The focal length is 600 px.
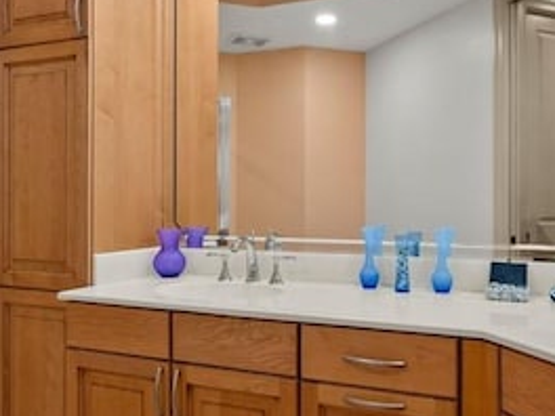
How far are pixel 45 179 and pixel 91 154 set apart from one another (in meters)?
0.23

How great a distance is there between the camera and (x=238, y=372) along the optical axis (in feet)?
5.31

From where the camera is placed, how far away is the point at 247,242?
86.0 inches

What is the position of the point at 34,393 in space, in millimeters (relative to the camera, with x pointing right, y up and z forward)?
(-865, -664, 2189)

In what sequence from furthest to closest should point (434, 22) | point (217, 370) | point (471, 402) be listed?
1. point (434, 22)
2. point (217, 370)
3. point (471, 402)

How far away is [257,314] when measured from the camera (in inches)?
62.4

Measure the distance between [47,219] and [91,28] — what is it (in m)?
0.69

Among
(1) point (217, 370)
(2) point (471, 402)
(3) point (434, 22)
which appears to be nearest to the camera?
(2) point (471, 402)

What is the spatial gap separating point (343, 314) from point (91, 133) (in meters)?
1.09

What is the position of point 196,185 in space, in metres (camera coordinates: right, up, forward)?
(-0.32, 0.09, 2.41)

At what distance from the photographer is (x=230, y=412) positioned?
5.36 feet

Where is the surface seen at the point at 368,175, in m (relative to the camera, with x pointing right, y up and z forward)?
(0.32, 0.11, 2.08)

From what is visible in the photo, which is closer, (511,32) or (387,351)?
(387,351)

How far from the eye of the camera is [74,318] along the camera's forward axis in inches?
73.7

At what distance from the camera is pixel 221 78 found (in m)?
2.33

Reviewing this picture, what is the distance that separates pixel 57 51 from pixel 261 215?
3.05ft

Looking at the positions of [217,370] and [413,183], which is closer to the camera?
[217,370]

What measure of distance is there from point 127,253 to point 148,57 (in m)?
0.75

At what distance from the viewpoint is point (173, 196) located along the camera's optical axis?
245 centimetres

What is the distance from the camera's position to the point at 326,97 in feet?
7.00

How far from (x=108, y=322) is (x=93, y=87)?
0.81 m

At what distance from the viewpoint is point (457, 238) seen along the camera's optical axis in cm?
192
